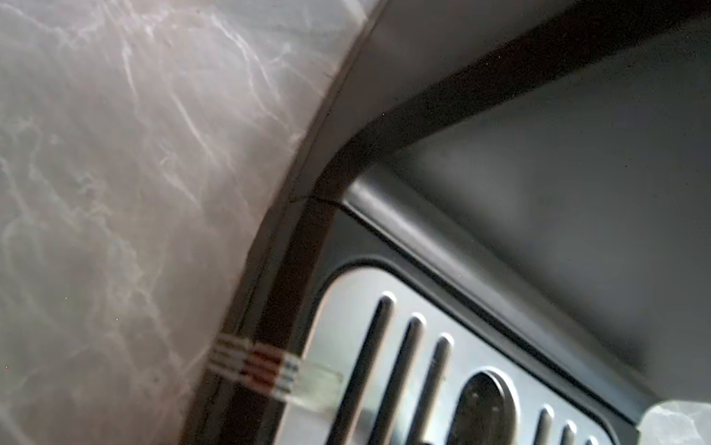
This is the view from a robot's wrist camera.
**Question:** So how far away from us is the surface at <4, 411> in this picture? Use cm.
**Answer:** It's about 8.2 cm away.

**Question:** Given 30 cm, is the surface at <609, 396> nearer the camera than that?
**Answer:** Yes.

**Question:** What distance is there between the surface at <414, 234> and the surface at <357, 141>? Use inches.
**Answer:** 1.0 in or so.

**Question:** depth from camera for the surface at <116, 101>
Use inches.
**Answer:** Depth: 3.9 in.

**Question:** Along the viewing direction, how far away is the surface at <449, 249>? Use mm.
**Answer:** Depth: 123 mm.

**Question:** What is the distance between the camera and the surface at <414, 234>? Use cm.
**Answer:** 11.8 cm, roughly.

